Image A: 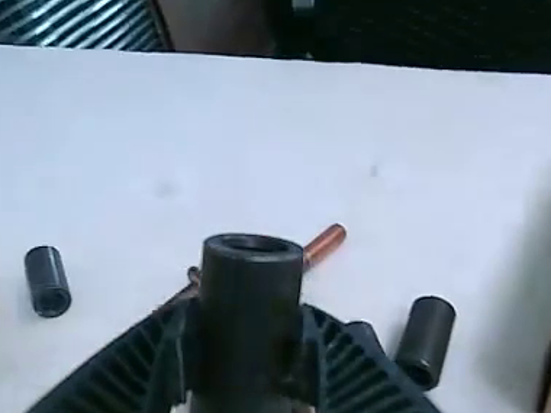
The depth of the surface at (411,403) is 10.1cm.
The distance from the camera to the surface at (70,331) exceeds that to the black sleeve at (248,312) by 15.6cm.
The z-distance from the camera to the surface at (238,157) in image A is 38.9cm.
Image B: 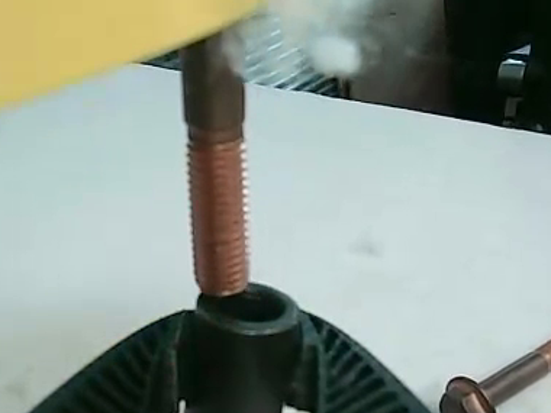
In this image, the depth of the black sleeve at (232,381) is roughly 11.7cm.
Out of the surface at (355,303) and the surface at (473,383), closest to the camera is the surface at (473,383).
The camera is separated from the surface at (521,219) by 36.0cm.
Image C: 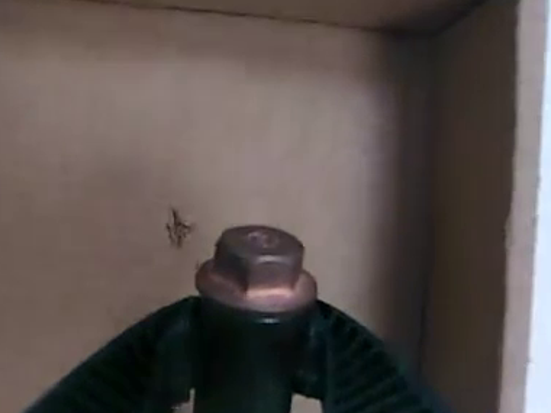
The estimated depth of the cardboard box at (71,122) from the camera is 16.9cm.
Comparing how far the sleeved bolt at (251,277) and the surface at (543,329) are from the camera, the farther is the surface at (543,329).
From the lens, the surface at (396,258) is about 17.1cm away.
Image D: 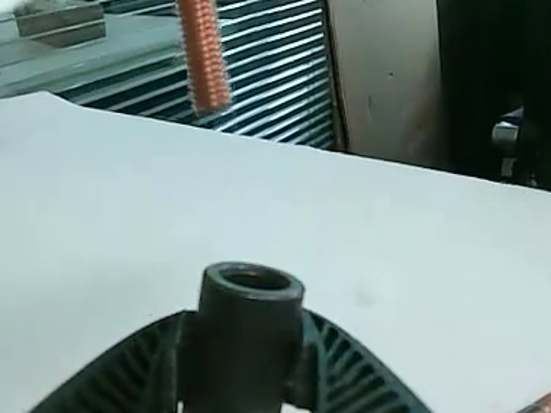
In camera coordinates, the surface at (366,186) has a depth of 47.3cm.
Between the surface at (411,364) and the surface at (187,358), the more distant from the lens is the surface at (411,364).
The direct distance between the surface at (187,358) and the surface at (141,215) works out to 34.2cm.
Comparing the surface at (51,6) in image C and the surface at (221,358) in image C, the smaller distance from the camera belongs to the surface at (221,358) in image C.
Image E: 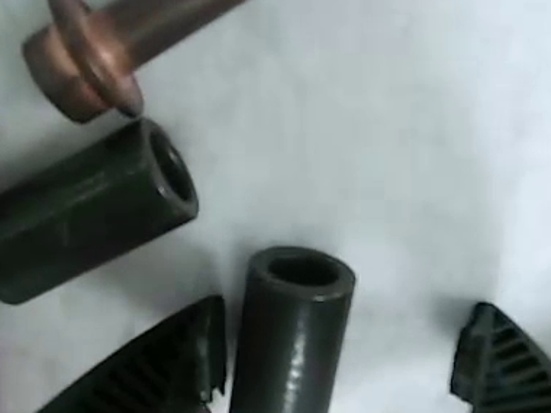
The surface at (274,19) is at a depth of 9.8cm.
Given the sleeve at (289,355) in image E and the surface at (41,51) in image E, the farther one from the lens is the sleeve at (289,355) in image E.
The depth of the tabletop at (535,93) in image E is 10.3cm.
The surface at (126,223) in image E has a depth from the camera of 9.2cm.
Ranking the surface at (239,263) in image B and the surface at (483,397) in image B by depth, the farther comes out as the surface at (483,397) in image B.
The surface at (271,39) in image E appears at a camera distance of 9.9cm.
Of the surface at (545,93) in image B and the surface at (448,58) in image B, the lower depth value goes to the surface at (545,93) in image B.
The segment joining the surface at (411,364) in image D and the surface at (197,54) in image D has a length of 19.5cm.
